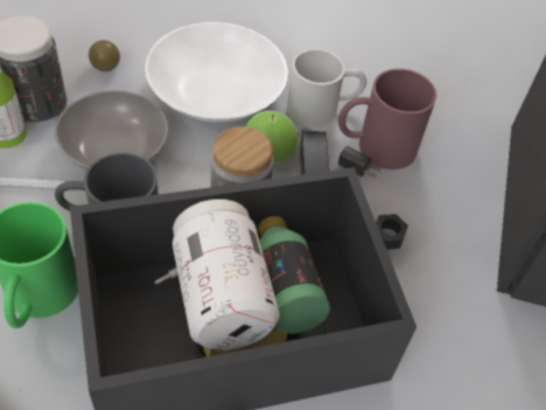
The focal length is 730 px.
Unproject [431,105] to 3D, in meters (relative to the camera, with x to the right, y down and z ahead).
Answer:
(0.194, -0.121, 0.887)

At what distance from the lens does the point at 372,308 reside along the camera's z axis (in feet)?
2.52

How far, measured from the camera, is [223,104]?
1.00 metres

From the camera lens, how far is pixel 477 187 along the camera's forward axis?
95.0cm

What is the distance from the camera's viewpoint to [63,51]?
1047 millimetres

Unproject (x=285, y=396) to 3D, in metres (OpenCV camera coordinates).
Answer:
(0.013, 0.194, 0.734)

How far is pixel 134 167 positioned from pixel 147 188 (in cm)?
3.3

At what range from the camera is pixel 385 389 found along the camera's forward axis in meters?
0.77

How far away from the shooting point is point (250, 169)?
0.78 metres

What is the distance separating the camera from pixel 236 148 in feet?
2.60

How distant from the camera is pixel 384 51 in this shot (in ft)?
3.62

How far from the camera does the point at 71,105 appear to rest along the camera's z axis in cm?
93.5

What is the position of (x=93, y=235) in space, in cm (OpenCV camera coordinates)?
(-18.5, 3.2, 76.3)
